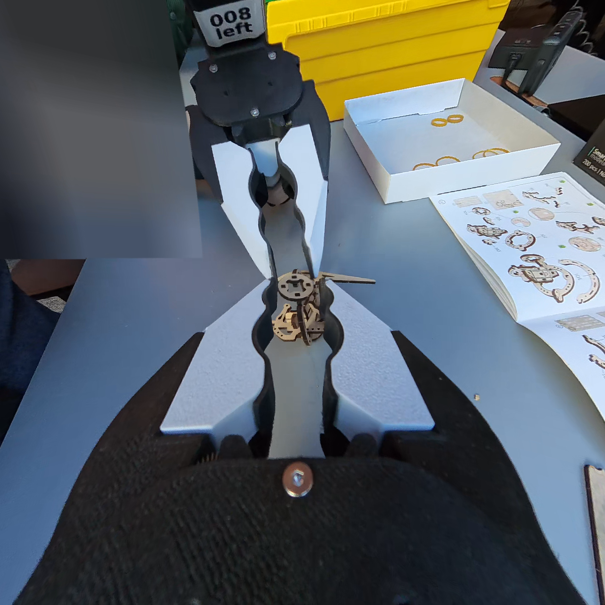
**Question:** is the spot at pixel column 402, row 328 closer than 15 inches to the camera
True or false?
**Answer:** true

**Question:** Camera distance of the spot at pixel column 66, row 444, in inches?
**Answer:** around 6.9 inches

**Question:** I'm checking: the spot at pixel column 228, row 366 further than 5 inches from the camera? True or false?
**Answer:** false

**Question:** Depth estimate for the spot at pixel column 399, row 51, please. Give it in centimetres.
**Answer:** around 32.6 centimetres

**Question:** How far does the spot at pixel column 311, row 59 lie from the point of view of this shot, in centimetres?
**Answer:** around 31.6 centimetres

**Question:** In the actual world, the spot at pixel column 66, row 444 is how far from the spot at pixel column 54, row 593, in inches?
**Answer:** around 7.5 inches

